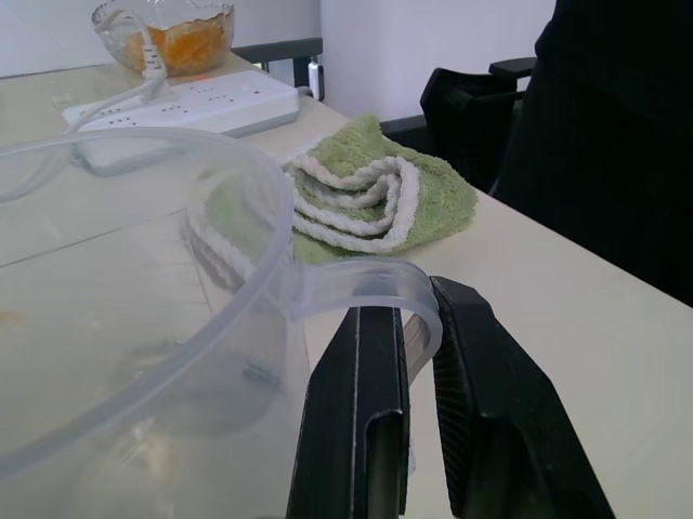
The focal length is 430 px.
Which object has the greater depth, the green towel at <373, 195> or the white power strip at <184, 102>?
white power strip
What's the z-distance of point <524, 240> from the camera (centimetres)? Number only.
26.6
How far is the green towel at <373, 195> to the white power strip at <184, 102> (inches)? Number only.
9.2
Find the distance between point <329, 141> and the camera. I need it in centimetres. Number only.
28.3
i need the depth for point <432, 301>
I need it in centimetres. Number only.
8.0
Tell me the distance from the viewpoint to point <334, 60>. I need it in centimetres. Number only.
82.0
